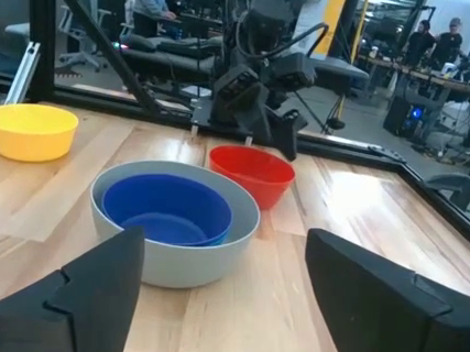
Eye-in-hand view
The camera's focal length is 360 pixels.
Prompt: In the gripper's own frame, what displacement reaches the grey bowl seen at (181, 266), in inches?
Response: Left: 1.0 in, down: 4.4 in and forward: 5.8 in

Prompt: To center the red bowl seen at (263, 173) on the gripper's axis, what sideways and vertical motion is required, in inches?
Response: Right: 3.4 in and down: 4.8 in

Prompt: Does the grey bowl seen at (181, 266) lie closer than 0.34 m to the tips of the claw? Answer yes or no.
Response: Yes

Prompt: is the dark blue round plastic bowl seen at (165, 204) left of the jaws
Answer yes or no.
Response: Yes

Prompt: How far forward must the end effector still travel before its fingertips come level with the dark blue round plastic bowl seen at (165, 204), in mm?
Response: Roughly 253 mm

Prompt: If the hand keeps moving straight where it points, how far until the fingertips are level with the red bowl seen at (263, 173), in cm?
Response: Roughly 40.8 cm

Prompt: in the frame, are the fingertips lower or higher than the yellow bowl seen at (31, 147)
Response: Lower

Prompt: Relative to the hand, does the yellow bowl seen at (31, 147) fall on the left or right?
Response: Left

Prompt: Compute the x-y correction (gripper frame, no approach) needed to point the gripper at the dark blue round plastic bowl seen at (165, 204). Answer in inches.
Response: Left: 1.8 in and down: 4.1 in

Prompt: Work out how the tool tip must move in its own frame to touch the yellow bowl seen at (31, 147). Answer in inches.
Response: Left: 8.8 in, down: 2.6 in and forward: 13.4 in

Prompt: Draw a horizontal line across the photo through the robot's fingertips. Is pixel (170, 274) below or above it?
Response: Below

